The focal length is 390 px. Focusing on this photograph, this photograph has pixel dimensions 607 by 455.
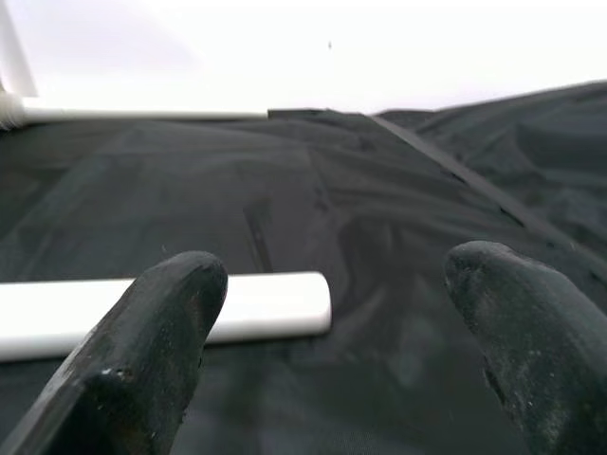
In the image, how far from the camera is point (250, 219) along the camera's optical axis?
27.3 centimetres

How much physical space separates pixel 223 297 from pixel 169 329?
3.1cm

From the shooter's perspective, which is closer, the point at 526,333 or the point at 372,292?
the point at 526,333

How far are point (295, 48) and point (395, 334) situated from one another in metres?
0.55

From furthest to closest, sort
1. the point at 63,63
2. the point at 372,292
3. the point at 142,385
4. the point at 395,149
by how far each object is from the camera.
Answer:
the point at 63,63
the point at 395,149
the point at 372,292
the point at 142,385

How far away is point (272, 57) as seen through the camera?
615mm

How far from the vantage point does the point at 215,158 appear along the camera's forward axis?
363 mm

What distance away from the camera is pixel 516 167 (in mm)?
360

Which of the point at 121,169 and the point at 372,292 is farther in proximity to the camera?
the point at 121,169

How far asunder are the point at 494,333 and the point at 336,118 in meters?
0.54

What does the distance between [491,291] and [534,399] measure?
0.02 metres

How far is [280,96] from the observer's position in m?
0.64

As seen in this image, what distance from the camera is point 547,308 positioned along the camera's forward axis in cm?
6.6

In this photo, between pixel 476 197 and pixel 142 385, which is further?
pixel 476 197

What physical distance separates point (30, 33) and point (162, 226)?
528 millimetres

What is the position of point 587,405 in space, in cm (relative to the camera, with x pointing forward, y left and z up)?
(5.7, -4.2, -2.7)

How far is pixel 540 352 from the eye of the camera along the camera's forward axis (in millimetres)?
66

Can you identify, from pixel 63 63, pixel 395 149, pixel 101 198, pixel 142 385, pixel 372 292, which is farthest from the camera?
pixel 63 63

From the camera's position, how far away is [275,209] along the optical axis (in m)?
0.29

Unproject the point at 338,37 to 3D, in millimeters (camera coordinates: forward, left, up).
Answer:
(611, -55, 297)

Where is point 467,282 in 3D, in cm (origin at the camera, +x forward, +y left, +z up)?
(9.2, -3.9, -1.5)

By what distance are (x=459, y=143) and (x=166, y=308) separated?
43.1cm

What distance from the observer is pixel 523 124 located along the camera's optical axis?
389 millimetres
